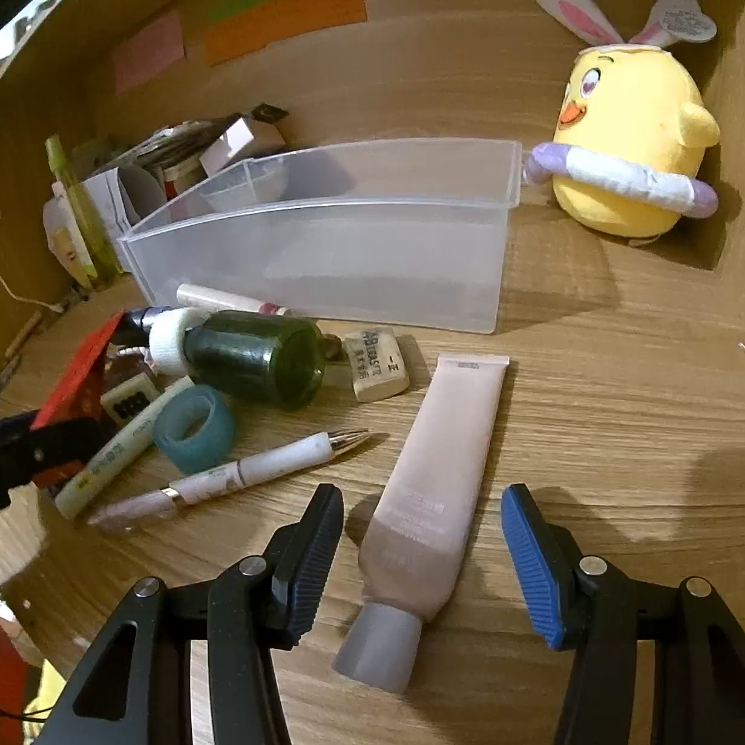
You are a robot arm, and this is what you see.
Which direction, right or left as seen by the camera, moves the yellow plush chick at (626, 152) horizontally farther from the pen at (257, 472)?
Right.
Cutting the photo along a vertical line between the eraser at (381, 364) and the green bottle at (257, 364), which half, right or left, would the eraser at (381, 364) end up in?
Right.
If the wrist turned the camera away from the green bottle at (257, 364), would it be turning right or left?
Right.
If the yellow plush chick at (626, 152) and the pen at (257, 472) exchange spots in this image, where does the yellow plush chick at (626, 152) sit relative to the pen at (257, 472), right or left?
Left.
